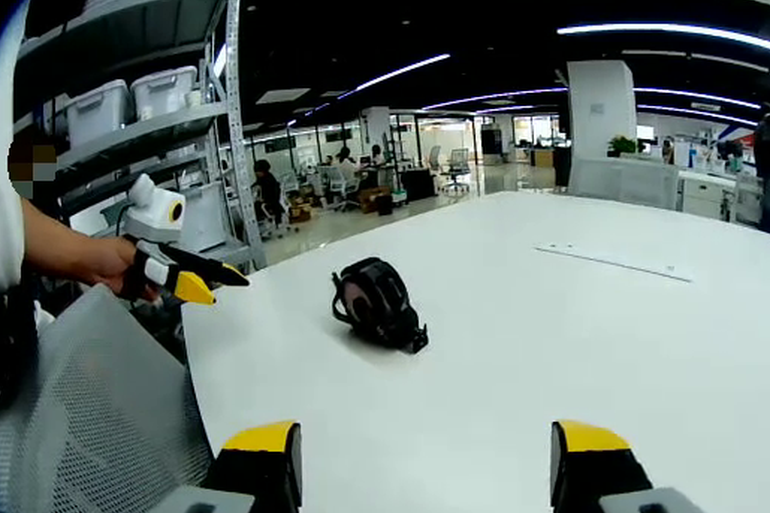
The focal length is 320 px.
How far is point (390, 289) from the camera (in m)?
0.313
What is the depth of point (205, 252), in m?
1.030
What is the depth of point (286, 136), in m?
4.888
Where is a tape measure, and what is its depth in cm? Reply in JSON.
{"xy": [376, 302], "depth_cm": 30.9}
